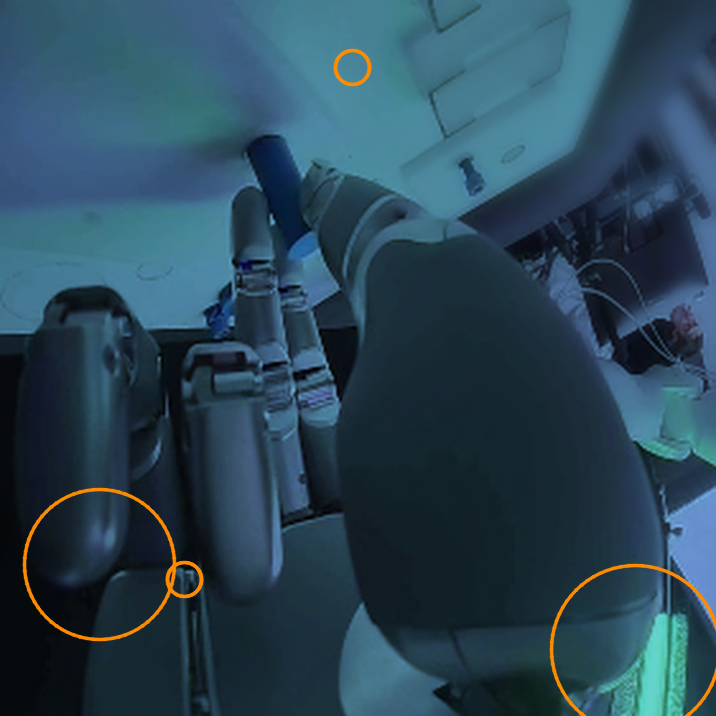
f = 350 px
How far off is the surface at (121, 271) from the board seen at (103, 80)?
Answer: 0.116 m
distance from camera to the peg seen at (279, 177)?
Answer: 0.127 m
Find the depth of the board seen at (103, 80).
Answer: 0.074 m
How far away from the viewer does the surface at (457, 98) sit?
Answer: 0.126 m
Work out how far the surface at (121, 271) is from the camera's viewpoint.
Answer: 0.170 m
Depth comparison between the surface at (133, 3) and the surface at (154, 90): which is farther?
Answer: the surface at (154, 90)
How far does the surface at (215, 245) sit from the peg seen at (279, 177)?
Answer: 0.091 m
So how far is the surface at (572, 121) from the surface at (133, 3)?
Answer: 0.303 m
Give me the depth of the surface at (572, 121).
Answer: 0.223 m
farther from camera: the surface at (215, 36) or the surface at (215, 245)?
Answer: the surface at (215, 245)
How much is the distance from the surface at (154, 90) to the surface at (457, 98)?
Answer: 0.120 m
